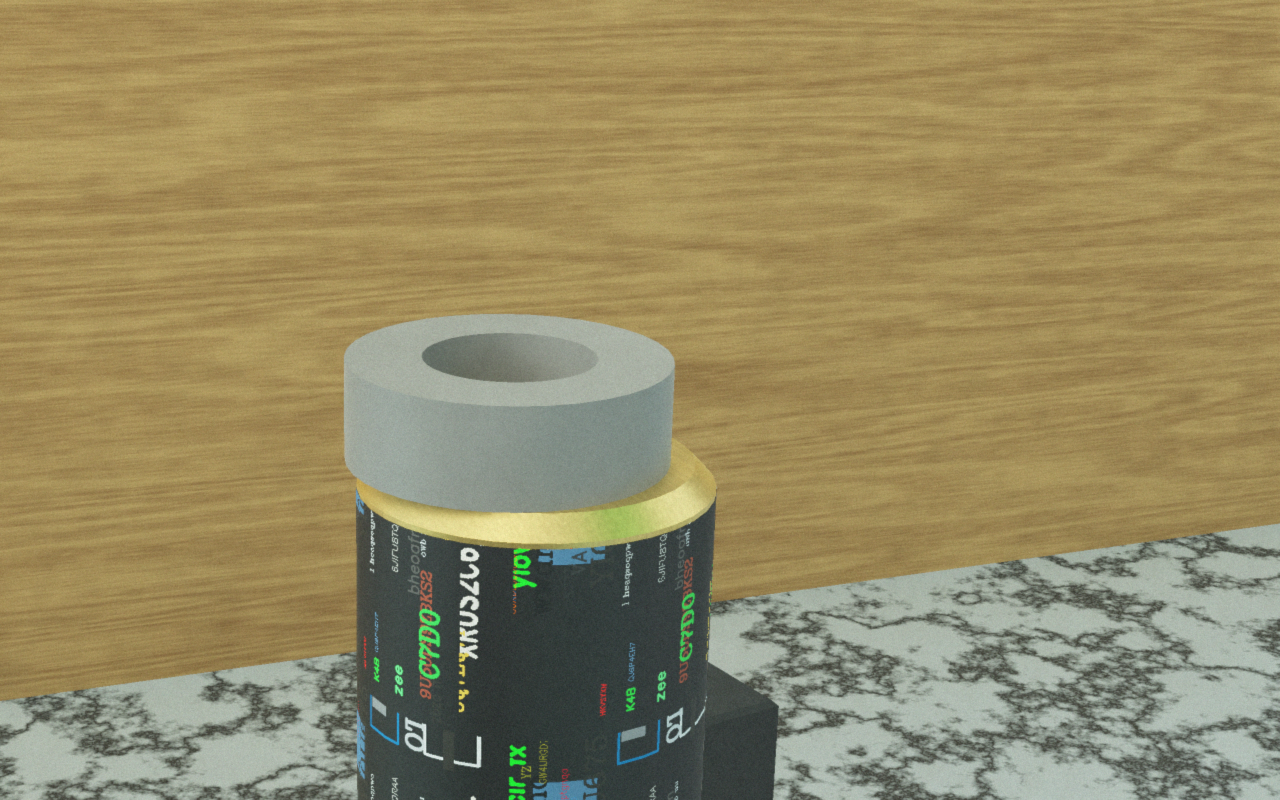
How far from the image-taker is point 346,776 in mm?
2814

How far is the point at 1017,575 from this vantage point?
3596mm

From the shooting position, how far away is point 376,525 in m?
0.371

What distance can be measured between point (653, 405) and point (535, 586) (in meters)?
0.038

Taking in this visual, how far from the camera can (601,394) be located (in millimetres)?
361

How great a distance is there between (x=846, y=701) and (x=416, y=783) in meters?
2.764

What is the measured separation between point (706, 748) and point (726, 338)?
6.204ft

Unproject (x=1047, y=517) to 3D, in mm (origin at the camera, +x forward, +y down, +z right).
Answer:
(3665, 205, 709)

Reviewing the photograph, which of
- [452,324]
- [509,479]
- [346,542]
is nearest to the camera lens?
[509,479]

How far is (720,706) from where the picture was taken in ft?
4.788

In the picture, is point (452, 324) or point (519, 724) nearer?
point (519, 724)

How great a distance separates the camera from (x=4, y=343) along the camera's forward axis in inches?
112.22

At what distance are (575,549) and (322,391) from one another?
2.735 m

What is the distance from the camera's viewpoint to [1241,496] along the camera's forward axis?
150.92 inches

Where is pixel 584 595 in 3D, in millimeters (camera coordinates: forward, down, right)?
(360, 33, -9)

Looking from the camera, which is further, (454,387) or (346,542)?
(346,542)

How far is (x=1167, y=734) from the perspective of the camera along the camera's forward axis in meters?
3.027

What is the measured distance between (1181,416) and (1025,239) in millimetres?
499

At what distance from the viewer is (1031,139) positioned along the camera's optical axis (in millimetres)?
3426

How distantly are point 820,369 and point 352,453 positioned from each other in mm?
3036

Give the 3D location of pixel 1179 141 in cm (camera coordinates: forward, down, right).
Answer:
(354.7, -43.5, 90.9)

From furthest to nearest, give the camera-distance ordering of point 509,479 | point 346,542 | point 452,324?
1. point 346,542
2. point 452,324
3. point 509,479

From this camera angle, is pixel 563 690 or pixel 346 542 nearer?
pixel 563 690
